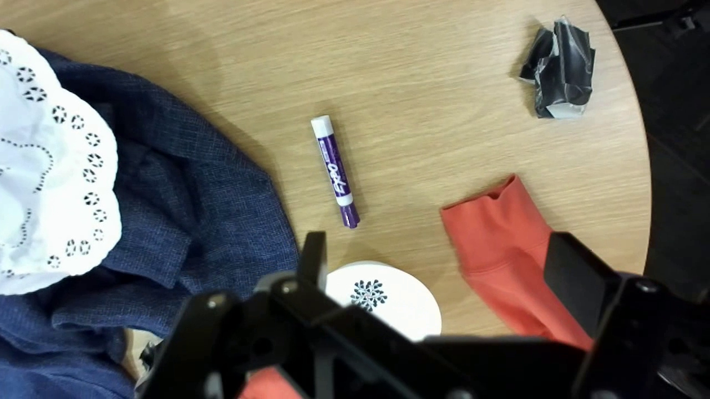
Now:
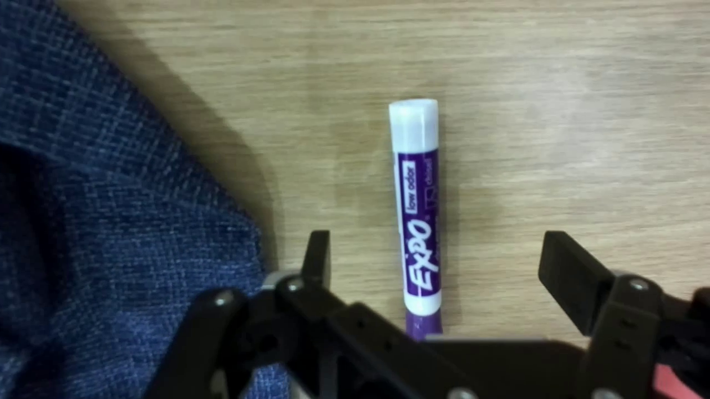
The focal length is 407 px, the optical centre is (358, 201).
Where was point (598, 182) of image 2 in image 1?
[410, 137]
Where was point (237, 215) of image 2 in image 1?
[261, 172]
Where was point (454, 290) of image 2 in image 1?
[361, 195]
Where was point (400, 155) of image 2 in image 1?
[318, 139]
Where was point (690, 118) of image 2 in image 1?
[441, 103]
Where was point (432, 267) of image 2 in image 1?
[342, 183]
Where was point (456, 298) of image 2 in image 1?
[363, 199]
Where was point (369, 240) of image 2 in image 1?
[318, 177]
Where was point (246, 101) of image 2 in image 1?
[258, 128]
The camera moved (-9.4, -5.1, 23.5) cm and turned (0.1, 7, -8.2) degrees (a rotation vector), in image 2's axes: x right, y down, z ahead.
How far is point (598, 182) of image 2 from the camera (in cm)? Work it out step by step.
Same point in image 1: (410, 137)
Lens distortion: small
Corrected for the turn = (410, 137) rotated by (-0.1, -7, 8.2) degrees = (369, 143)
Disparity in x = 369 − 598 = -229 px
Pixels from centre = 369 − 358 = 11 px
Depth = (focal length × move right − pixels from centre × move ahead) / disparity = (407 × (-9.4) − 11 × 23.5) / (-229) = (-3825.8 − 258.5) / (-229) = -4084.3 / (-229) = 17.8 cm
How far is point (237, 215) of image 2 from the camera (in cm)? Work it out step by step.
Same point in image 1: (261, 172)
Lens distortion: small
Corrected for the turn = (261, 172) rotated by (-0.1, -7, 8.2) degrees = (212, 154)
Disparity in y = 154 − 215 = -61 px
Pixels from centre = 154 − 201 = -47 px
Depth = (focal length × move down − pixels from centre × move ahead) / disparity = (407 × (-5.1) − (-47) × 23.5) / (-61) = (-2075.7 − (-1104.5)) / (-61) = -971.2 / (-61) = 15.9 cm
